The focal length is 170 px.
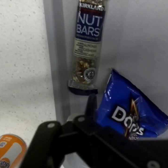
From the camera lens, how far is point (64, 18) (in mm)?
238

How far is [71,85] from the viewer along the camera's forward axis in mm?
270

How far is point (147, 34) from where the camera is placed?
0.22 metres

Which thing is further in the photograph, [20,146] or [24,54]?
[20,146]

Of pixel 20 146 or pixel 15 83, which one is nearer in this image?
pixel 15 83

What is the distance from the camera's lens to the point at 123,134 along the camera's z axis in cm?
23.3

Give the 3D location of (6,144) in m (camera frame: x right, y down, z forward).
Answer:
(-0.132, 0.104, 0.323)

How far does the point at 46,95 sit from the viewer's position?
0.30m

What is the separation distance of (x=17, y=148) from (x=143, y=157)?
308 millimetres

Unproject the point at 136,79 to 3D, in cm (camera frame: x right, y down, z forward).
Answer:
(8.0, -0.7, 25.0)

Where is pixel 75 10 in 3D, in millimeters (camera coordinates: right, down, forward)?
(-11, -98, 232)

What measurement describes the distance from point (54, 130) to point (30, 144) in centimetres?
1.5

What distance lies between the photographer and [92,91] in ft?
0.88

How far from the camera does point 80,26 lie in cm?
22.1

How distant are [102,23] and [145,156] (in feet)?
0.60

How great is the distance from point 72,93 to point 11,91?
0.10m

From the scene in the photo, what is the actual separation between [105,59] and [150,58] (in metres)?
0.07

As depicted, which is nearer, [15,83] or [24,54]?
[24,54]

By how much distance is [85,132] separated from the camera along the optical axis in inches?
3.93

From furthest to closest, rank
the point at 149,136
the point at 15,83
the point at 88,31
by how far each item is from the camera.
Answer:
the point at 15,83
the point at 149,136
the point at 88,31

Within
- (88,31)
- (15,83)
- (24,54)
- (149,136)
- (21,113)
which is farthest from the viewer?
(21,113)

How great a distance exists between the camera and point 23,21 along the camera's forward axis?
0.842ft
